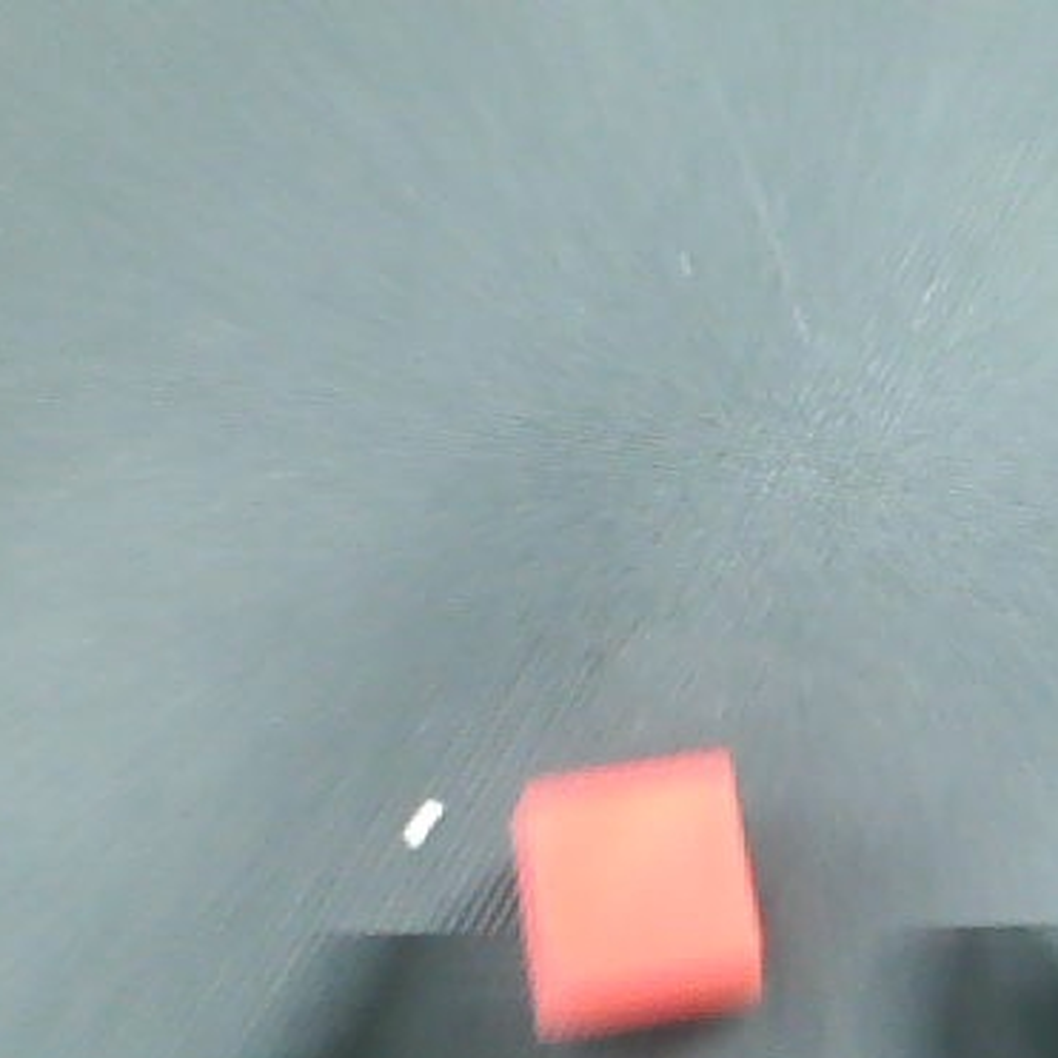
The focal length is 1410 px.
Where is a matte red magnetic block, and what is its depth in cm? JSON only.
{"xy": [637, 894], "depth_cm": 22.9}
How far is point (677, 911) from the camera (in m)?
0.228
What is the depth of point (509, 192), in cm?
32.4
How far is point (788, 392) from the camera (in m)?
0.305
